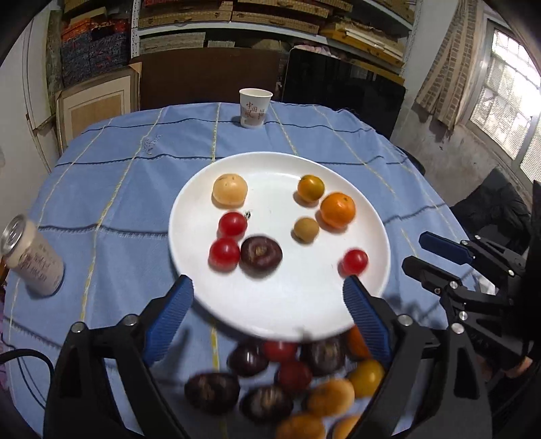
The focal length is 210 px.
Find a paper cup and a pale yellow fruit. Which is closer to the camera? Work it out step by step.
Paper cup: pixel (254, 99), depth ≈ 37.5 cm
Pale yellow fruit: pixel (230, 189), depth ≈ 23.9 cm
Compare the depths: 23.9 < 37.5
Closer to the camera: pale yellow fruit
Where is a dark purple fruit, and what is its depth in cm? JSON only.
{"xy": [213, 393], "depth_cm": 11.7}
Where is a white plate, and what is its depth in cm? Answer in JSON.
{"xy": [296, 304], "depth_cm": 19.2}
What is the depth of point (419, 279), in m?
0.125
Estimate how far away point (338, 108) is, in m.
1.180
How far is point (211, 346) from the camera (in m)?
0.159
